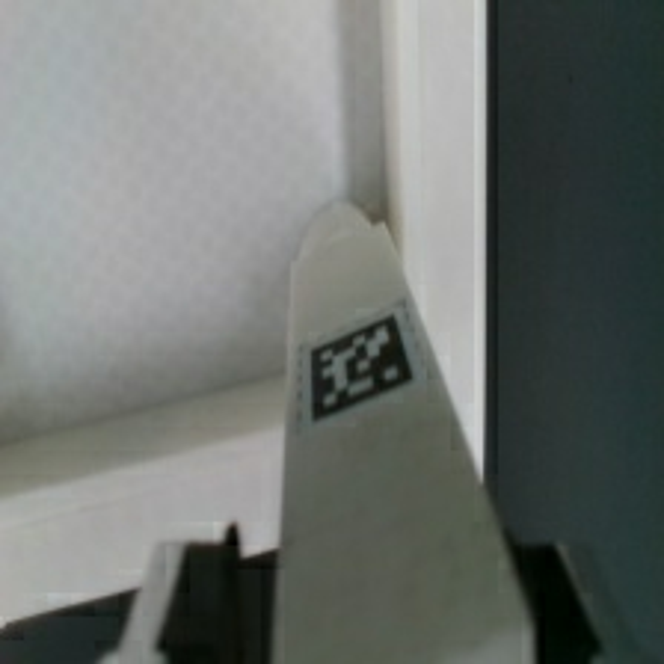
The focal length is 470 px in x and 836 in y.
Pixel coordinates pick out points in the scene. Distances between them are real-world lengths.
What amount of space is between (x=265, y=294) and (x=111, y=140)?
59mm

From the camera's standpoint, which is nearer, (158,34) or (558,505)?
(158,34)

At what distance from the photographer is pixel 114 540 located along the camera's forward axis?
160mm

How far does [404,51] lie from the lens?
5.45 inches

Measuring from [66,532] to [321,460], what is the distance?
11.6 cm

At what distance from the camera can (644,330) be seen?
19.8cm

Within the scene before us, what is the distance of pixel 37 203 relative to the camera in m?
0.161

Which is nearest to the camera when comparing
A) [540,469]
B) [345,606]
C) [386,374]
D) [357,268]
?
[345,606]

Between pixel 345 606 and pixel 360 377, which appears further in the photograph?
pixel 360 377

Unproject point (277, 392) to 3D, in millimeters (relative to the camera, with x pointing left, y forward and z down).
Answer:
(22, 174, 14)

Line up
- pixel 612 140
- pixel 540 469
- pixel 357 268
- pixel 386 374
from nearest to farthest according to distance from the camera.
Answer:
pixel 386 374 < pixel 357 268 < pixel 612 140 < pixel 540 469

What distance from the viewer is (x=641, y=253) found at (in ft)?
0.626

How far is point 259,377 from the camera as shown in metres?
0.181

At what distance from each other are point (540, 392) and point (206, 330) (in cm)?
13.8

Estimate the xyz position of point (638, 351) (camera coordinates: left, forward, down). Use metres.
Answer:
(-0.128, 0.199, 0.006)

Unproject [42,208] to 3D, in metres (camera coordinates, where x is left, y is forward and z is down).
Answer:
(0.101, 0.161, -0.023)

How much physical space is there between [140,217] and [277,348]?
0.055 meters

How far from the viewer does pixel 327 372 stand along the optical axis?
0.103 meters

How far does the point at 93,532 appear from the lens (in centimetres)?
15.9

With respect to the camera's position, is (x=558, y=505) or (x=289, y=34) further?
(x=558, y=505)

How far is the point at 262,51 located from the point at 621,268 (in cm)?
15.0

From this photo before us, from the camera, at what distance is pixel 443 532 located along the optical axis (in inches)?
2.77

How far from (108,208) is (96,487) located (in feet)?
0.176
